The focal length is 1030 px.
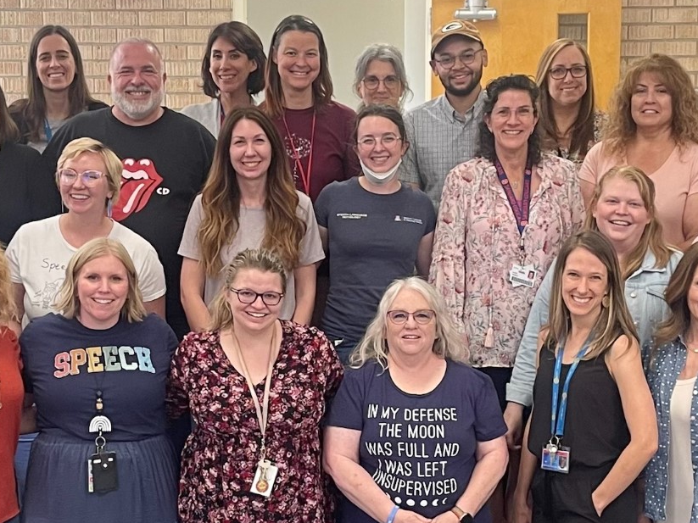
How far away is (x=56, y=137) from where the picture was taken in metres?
3.64

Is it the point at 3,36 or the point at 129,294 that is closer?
the point at 129,294

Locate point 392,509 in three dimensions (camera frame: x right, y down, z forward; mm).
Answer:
(111, 660, 2774)

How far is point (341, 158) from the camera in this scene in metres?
3.79

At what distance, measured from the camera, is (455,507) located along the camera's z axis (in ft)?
9.22

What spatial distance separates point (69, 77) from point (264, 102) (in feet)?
2.75

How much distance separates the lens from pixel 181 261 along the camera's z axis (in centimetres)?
347

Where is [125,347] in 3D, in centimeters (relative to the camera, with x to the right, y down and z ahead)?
(-62, 24, 282)

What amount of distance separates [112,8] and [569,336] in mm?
4304

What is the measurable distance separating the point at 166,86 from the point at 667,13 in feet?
10.6

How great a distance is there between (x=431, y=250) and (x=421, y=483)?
0.88 meters

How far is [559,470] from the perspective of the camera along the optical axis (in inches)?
115

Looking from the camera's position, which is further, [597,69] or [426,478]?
[597,69]

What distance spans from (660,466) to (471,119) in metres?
1.44

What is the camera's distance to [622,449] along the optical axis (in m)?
2.92

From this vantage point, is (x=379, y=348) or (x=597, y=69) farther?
(x=597, y=69)

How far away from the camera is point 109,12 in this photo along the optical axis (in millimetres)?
6292

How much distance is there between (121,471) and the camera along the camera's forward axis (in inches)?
110

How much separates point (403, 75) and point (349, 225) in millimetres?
1095

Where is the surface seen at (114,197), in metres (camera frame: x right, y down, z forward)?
(-0.74, -0.20, 3.18)

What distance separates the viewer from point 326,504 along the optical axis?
2.88 metres
